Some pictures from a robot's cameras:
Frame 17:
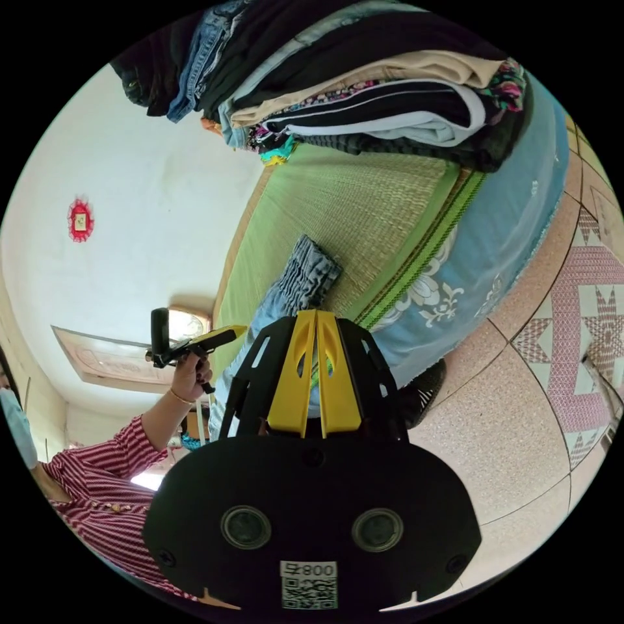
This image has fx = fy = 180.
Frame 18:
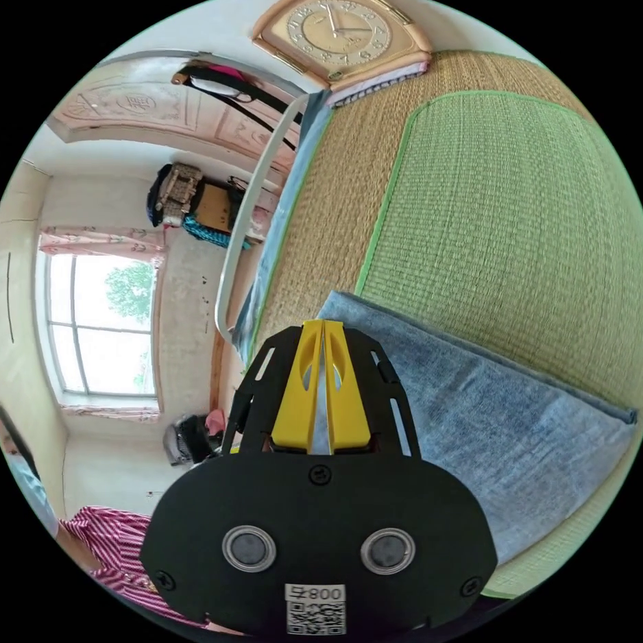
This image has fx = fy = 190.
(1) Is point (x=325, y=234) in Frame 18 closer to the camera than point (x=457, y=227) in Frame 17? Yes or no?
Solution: No.
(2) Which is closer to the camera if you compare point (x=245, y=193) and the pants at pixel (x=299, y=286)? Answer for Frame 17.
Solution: The pants at pixel (x=299, y=286).
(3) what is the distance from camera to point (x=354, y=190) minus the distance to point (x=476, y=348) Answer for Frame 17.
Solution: -31.5cm.
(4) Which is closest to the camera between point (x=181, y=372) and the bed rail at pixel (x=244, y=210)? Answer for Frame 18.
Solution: The bed rail at pixel (x=244, y=210).
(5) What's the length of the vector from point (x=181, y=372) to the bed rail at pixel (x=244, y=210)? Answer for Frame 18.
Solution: 360.3cm.
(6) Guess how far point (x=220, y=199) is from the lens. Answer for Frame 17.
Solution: 96.8cm.
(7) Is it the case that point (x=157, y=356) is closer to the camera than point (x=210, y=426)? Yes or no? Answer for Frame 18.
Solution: Yes.
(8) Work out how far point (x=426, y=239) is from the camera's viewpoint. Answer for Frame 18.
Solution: 24.7cm.
